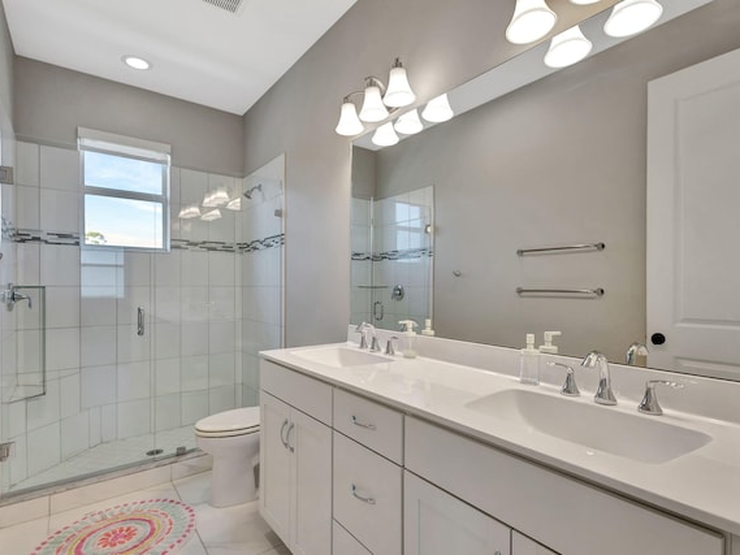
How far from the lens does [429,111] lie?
166cm

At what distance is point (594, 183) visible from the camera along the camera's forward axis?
1138mm

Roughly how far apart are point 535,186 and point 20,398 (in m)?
2.98

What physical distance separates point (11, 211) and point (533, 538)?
298cm

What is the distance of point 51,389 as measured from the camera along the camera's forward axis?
8.13 feet

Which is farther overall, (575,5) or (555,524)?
(575,5)

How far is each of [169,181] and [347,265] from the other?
176cm

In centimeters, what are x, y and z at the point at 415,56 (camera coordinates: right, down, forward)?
(20, -98, 172)

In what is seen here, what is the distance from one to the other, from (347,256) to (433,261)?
595 millimetres

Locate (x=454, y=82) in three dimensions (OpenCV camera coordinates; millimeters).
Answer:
(336, -777, 1554)

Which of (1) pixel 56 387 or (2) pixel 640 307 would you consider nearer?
(2) pixel 640 307

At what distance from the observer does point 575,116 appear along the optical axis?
3.91 ft

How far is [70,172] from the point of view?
8.49 ft

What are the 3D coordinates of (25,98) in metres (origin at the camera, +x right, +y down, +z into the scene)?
(-2.18, -1.14, 2.46)

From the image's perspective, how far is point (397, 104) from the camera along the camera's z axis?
1.71 m

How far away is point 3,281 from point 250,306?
1.45 m

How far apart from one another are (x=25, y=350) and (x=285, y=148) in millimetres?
2036

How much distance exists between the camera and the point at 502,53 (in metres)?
1.38

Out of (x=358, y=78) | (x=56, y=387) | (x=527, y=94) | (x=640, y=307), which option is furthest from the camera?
(x=56, y=387)

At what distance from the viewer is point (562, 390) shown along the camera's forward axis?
1095 mm

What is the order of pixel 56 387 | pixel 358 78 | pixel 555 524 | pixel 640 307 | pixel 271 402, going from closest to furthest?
pixel 555 524
pixel 640 307
pixel 271 402
pixel 358 78
pixel 56 387

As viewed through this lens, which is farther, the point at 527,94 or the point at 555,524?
the point at 527,94

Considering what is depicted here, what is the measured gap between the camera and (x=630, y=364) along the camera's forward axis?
1.04 m
